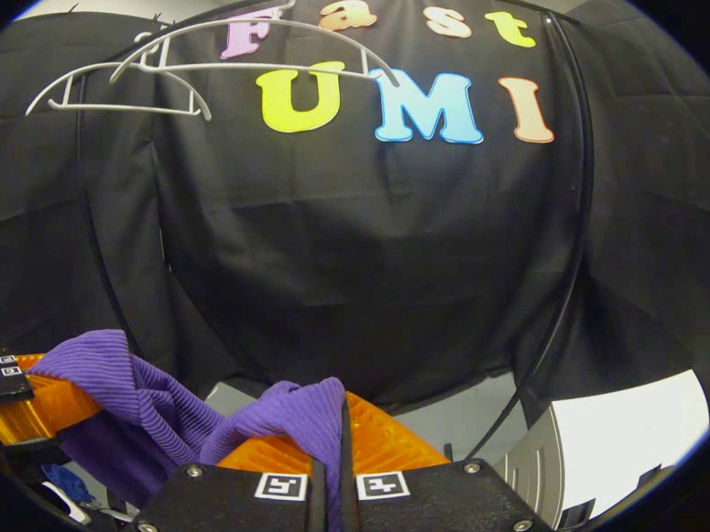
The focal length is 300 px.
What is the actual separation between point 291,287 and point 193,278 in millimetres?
402

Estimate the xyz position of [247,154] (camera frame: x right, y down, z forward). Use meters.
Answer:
(-0.344, -0.416, 0.851)

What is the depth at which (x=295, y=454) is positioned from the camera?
0.280 ft

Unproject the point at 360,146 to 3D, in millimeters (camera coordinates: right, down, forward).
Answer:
(22, -404, 809)

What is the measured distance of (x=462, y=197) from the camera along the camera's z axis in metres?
0.814

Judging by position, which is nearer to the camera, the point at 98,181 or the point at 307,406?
the point at 307,406

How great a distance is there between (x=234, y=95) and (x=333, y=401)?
1107 mm

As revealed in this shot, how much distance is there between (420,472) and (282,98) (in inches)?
41.25

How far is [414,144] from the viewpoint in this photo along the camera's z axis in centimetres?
78.8

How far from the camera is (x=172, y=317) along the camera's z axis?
37.89 inches

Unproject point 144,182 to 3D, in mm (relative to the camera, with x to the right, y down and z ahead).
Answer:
(-807, -367, 878)

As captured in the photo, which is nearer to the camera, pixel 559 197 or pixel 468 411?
pixel 559 197

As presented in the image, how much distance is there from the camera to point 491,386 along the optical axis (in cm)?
111.8

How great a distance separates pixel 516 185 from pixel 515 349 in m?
0.791

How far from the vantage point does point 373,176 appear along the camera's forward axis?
0.825 meters

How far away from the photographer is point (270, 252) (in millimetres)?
882

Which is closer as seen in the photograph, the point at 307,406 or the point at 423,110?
the point at 307,406

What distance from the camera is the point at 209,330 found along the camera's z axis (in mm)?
979

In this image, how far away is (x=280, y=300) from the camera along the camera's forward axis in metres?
0.909

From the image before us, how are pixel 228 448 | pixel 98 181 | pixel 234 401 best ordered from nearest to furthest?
1. pixel 228 448
2. pixel 98 181
3. pixel 234 401

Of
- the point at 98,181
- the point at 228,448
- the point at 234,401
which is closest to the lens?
the point at 228,448

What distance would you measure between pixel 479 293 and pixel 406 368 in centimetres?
39.1

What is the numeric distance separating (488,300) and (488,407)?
55.7 cm
